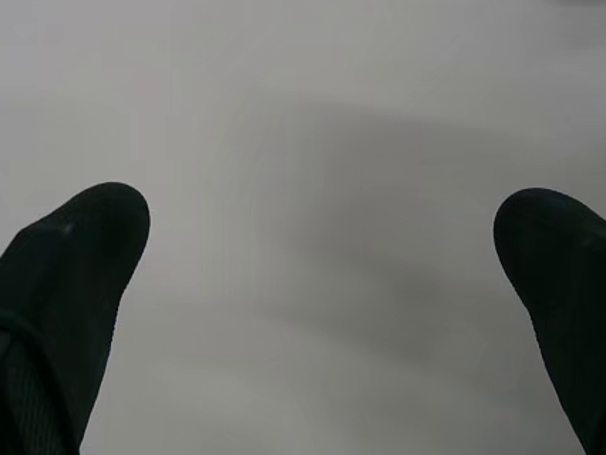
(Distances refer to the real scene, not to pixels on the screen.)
The distance from point (93, 367) to point (354, 236) is 72 mm.
Comparing point (354, 236) with point (93, 367), the nearer to the camera is point (93, 367).
Measured from the camera, the farther of point (84, 246) and point (303, 347) is point (303, 347).
Measured in 3D, the distance from point (84, 246) to point (374, 368) is 64 mm.
distance from point (298, 435) to point (327, 322) is roughly 25 mm
From where the picture was taken, point (327, 322) is about 125 mm away.
Point (374, 368) lies at roughly 115 mm from the camera.
